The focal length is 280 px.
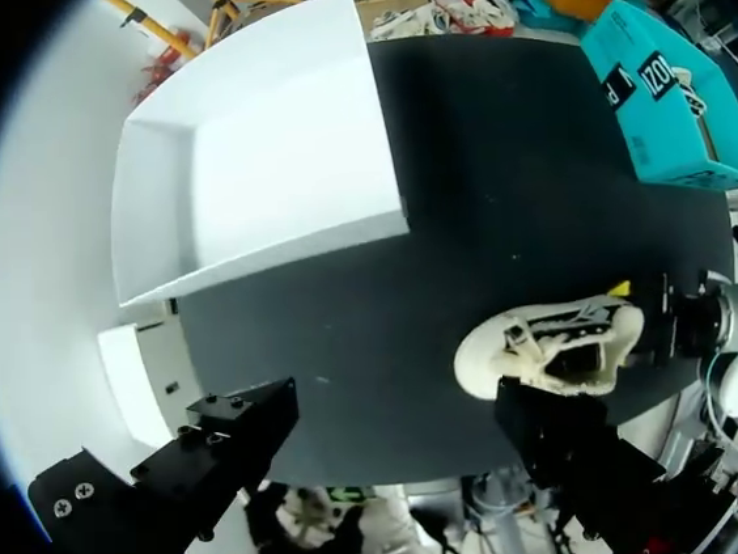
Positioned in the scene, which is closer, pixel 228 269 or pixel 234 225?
pixel 228 269

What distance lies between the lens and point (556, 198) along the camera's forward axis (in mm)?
287

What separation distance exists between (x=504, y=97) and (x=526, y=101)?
3.4 centimetres

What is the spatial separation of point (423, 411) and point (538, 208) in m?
0.305

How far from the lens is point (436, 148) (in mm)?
312

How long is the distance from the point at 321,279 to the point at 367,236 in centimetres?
10.4

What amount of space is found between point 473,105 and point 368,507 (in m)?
1.735

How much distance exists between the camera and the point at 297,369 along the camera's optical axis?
14.18 inches

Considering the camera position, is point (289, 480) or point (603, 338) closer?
point (603, 338)

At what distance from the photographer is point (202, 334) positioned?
38.9cm

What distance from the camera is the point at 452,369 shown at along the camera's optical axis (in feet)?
1.060

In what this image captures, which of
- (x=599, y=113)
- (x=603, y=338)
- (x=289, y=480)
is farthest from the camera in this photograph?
(x=289, y=480)

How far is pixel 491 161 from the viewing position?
0.987 ft

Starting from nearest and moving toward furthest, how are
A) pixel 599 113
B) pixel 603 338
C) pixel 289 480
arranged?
pixel 603 338 < pixel 599 113 < pixel 289 480

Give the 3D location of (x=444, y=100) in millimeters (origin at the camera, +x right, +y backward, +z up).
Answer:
(94, -306, 238)

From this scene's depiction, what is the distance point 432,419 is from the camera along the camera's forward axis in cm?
33.1

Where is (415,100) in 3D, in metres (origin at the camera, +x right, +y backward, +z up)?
(0.056, -0.312, 0.237)

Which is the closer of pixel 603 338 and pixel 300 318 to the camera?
pixel 603 338

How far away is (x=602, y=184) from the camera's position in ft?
0.884

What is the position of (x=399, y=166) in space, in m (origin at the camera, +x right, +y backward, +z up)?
(0.036, -0.321, 0.136)

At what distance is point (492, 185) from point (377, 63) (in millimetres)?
246

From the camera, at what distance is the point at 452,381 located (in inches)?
12.74

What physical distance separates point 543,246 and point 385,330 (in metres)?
0.227
